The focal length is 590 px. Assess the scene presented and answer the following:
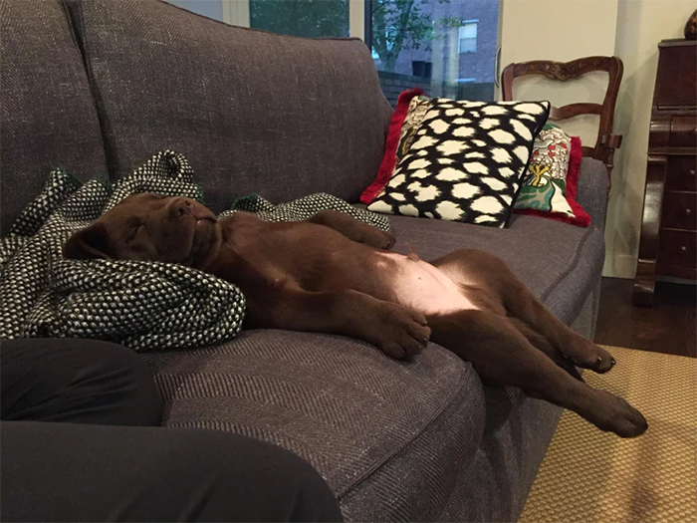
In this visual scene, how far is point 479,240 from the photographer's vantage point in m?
1.64

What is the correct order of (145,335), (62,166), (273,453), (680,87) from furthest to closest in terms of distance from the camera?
(680,87) > (62,166) > (145,335) > (273,453)

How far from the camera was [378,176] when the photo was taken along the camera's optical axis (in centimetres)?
232

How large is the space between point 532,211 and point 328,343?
1294mm

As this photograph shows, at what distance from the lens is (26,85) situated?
120 centimetres

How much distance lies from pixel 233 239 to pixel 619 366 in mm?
1631

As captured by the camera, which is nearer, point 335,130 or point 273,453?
point 273,453

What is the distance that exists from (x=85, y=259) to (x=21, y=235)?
0.24 m

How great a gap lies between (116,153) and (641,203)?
2.86 metres

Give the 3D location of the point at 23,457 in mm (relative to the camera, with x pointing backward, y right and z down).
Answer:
(-535, -296, 178)

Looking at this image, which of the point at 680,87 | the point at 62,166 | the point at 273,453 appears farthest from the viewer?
the point at 680,87

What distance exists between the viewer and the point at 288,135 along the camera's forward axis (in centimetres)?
188

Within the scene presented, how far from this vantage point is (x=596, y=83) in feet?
10.3

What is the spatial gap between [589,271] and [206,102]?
122 cm

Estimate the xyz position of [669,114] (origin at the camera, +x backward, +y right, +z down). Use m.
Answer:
(-2.66, 1.45, -0.67)

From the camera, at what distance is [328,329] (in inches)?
40.0

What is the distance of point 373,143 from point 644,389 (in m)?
1.31

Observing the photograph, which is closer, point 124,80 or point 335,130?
point 124,80

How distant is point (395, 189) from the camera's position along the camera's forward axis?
2.02 meters

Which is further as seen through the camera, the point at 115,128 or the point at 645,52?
the point at 645,52

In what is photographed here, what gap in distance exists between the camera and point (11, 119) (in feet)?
3.82

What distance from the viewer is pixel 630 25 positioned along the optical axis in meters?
3.12

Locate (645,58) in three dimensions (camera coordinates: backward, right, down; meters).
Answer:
(-3.11, 1.57, -1.07)
